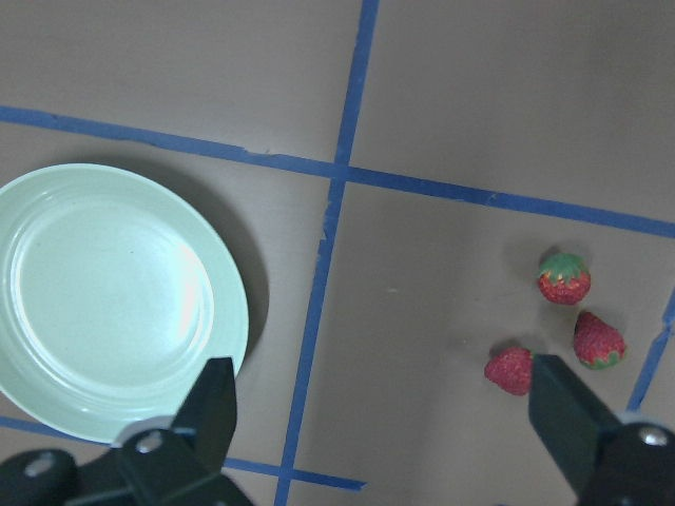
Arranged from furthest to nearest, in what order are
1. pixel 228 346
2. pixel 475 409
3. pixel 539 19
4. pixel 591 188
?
pixel 475 409
pixel 228 346
pixel 591 188
pixel 539 19

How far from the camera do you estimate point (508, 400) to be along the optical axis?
0.355m

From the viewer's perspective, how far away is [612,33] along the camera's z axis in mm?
285

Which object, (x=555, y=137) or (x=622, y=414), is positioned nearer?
(x=555, y=137)

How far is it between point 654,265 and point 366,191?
0.195m

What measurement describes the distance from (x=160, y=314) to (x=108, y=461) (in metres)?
0.254

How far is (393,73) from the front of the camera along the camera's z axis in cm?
29.7

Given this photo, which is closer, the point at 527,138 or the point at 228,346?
the point at 527,138

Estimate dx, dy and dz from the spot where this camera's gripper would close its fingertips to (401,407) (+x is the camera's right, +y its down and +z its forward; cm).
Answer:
(2.9, 7.5, 20.1)

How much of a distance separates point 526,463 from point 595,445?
0.298 metres

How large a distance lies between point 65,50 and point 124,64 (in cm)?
3.7

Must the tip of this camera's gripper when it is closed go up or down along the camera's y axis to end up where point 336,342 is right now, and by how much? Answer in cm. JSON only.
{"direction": "down", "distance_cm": 2.5}

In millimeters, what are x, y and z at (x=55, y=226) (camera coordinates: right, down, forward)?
(-192, -17, 325)

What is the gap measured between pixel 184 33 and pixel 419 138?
0.512ft

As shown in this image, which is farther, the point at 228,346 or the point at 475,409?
the point at 475,409

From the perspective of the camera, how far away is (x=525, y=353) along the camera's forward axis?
32.5 centimetres

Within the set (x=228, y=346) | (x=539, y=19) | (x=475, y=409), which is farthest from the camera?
(x=475, y=409)

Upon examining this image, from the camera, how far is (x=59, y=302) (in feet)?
1.120

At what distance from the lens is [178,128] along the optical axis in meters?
0.311

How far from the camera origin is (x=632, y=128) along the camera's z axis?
0.981 ft

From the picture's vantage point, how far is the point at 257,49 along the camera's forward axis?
0.973 feet

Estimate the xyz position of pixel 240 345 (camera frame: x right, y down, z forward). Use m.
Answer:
(-0.070, 0.062, 0.328)

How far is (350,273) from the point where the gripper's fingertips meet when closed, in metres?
0.176

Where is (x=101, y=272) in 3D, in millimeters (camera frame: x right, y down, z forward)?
(-166, 14, 335)

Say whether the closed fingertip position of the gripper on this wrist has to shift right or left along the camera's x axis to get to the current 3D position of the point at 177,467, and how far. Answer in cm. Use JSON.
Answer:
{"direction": "left", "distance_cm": 4.3}

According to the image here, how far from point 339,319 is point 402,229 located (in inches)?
3.06

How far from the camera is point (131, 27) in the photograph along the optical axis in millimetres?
297
